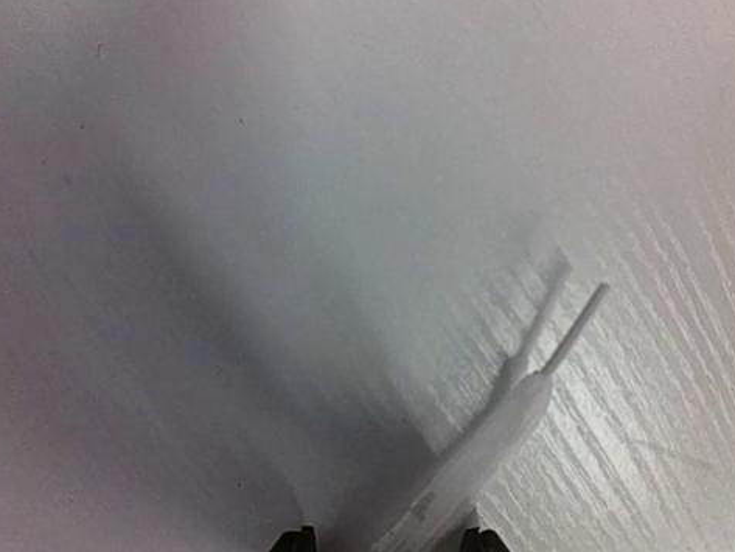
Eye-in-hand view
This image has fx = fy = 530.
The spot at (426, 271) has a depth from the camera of 9 cm.
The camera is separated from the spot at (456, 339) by 9 cm.
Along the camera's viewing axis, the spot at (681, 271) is 9 cm out.
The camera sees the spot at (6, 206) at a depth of 9 cm.
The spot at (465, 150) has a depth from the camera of 8 cm.
